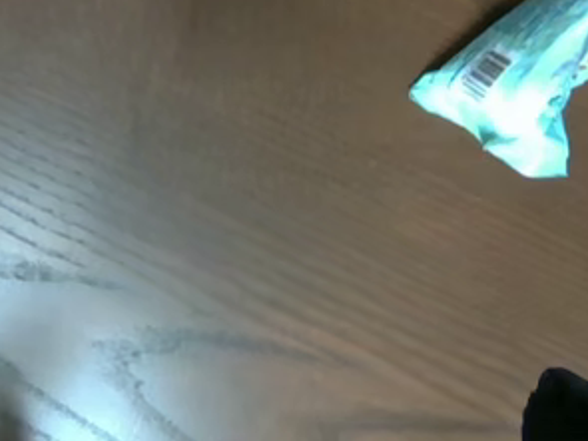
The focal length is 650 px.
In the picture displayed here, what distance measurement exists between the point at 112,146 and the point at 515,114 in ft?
0.576

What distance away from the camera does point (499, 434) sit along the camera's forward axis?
1.209ft

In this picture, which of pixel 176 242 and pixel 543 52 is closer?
pixel 543 52

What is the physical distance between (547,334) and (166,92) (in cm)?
23.4

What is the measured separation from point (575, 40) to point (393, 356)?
0.562ft

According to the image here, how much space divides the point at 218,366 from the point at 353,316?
0.236ft

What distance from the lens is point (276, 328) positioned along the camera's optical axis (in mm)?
325

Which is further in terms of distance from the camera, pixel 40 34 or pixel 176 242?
pixel 176 242

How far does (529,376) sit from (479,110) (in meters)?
0.155

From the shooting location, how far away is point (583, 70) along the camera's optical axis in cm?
30.2

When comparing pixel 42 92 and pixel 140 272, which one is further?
pixel 140 272

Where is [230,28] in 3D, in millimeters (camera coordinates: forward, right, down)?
(284, -29, -86)

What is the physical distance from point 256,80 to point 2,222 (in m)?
0.132

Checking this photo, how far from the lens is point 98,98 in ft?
0.915

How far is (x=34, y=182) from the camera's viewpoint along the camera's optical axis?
0.924 ft

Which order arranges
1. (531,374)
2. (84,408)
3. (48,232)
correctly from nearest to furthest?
(48,232), (84,408), (531,374)

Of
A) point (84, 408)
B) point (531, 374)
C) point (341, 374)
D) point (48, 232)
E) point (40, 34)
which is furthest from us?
point (531, 374)

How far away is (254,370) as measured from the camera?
0.328m

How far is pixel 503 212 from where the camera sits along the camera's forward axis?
33.6cm

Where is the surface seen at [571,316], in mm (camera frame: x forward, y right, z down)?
(360, 143, 49)

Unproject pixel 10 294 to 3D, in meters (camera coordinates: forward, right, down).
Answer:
(0.292, -0.132, 0.034)

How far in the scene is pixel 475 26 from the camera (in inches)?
12.17

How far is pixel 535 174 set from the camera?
0.298m
